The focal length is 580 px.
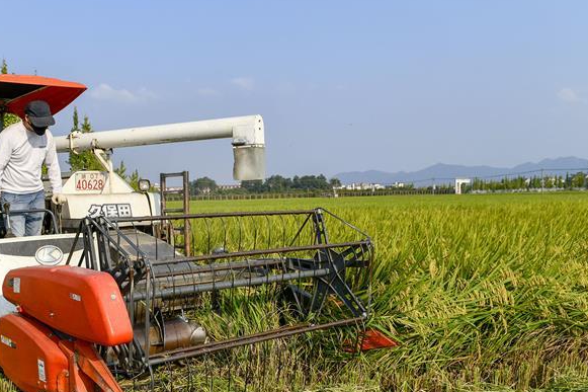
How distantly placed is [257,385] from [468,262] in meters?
2.40

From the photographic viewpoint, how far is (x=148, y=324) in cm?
328

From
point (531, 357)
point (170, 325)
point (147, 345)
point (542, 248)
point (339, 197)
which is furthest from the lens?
point (339, 197)

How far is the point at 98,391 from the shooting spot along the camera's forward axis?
3346 millimetres

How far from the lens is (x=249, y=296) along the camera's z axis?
16.3 ft

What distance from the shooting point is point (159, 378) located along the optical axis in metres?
3.95

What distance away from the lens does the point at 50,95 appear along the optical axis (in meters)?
5.32

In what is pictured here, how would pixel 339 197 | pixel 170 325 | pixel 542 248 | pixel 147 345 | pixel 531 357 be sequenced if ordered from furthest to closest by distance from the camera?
pixel 339 197, pixel 542 248, pixel 531 357, pixel 170 325, pixel 147 345

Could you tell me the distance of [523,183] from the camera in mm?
73735

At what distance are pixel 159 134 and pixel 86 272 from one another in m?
2.64

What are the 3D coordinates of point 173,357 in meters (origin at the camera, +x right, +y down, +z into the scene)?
(-0.72, 0.97, 3.36)

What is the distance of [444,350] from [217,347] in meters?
2.04

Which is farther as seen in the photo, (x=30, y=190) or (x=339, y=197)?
(x=339, y=197)

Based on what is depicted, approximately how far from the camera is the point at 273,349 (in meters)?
4.41

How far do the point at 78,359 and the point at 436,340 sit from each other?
283 centimetres

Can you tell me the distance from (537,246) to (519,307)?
1354 millimetres

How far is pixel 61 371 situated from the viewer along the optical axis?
11.0ft

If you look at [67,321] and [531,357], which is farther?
[531,357]

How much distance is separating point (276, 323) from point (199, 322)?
2.10 feet

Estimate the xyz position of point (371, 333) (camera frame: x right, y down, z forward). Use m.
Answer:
(0.61, 1.09, 4.57)

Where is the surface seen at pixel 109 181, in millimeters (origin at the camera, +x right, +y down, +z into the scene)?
(-1941, -151, 5926)

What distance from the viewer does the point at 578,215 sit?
912 centimetres
